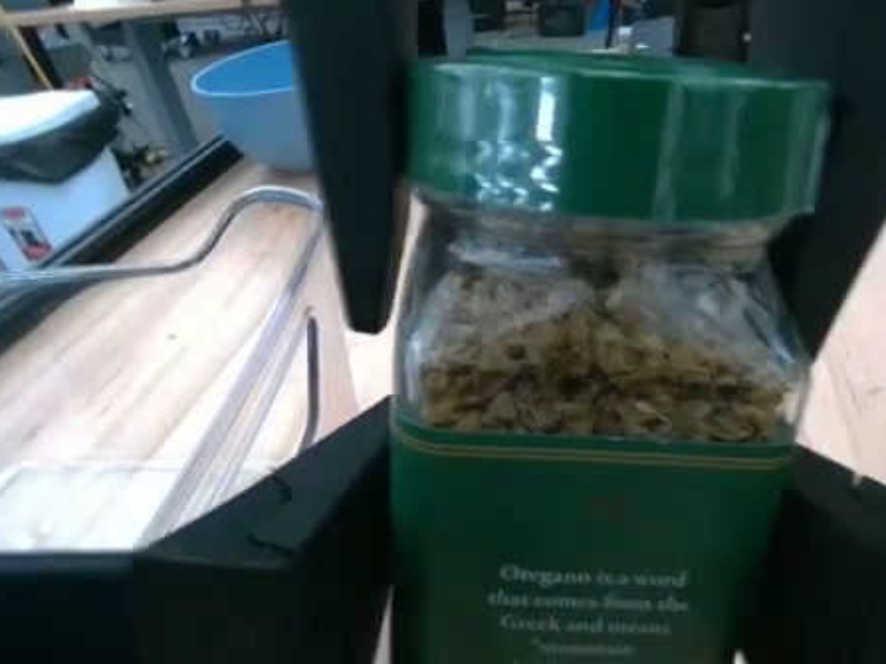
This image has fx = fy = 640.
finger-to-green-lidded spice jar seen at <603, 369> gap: 4.9 centimetres
